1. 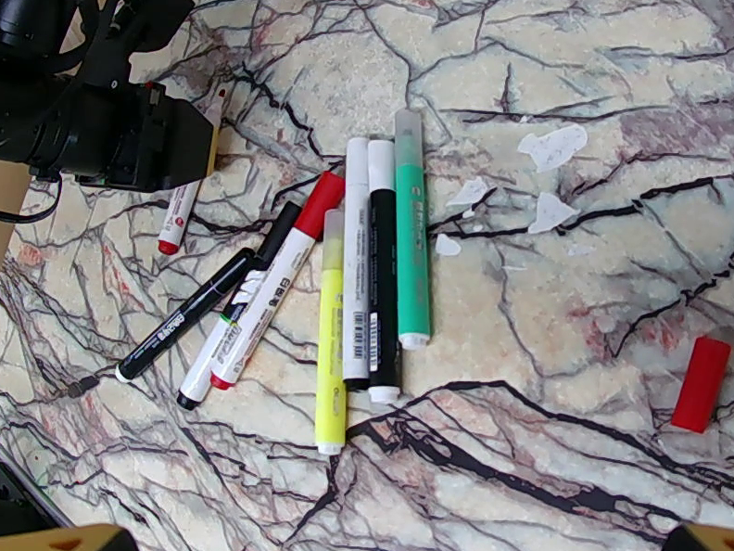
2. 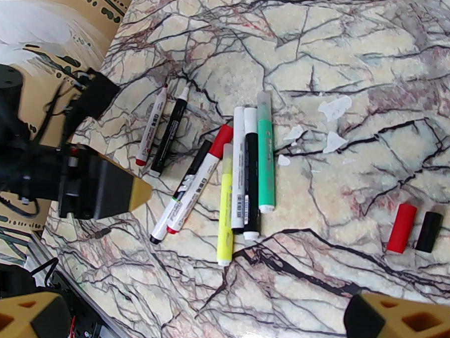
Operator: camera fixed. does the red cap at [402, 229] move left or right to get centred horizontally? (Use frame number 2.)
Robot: Left.
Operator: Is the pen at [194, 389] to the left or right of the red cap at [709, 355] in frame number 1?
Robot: Left.
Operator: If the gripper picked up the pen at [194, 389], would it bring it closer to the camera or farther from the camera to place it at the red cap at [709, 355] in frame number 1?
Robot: Closer.
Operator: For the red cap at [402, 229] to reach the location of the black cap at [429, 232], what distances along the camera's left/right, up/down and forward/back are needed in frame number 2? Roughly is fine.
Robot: 2 centimetres to the right, 0 centimetres down, 2 centimetres back.
